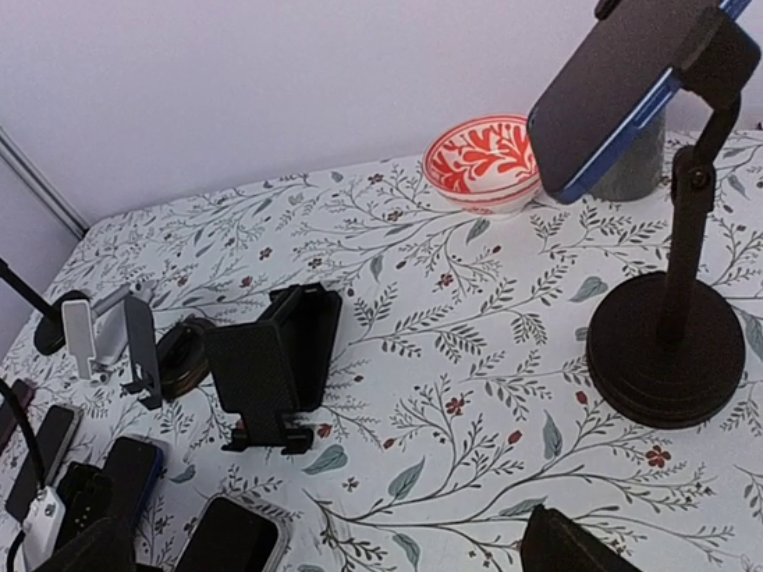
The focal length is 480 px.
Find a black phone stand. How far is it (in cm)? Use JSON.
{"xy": [270, 362], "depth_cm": 32.5}
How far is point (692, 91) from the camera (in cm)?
10.0
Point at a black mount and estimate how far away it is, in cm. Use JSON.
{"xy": [169, 369], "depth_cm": 44.3}
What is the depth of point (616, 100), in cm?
12.4
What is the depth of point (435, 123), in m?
0.48
